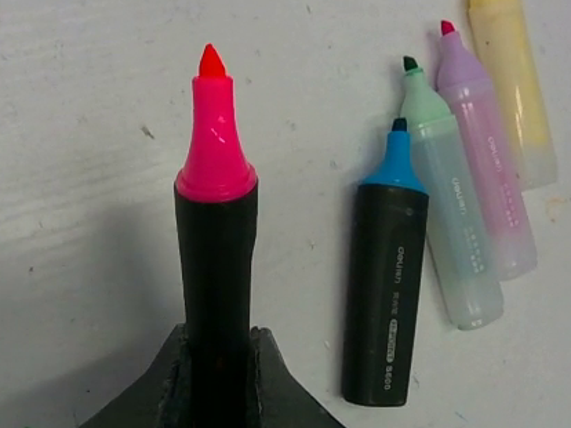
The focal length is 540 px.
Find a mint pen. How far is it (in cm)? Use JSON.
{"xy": [455, 227], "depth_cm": 19.4}
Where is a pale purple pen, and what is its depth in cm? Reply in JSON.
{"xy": [465, 86], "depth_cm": 20.2}
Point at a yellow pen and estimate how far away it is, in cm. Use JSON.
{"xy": [495, 3], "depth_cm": 21.3}
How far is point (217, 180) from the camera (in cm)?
9.3
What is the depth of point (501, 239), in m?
0.21
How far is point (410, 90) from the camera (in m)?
0.20
